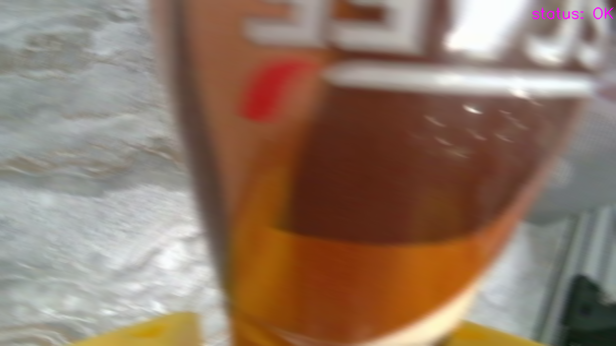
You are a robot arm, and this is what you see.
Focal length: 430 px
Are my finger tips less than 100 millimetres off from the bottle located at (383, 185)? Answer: yes
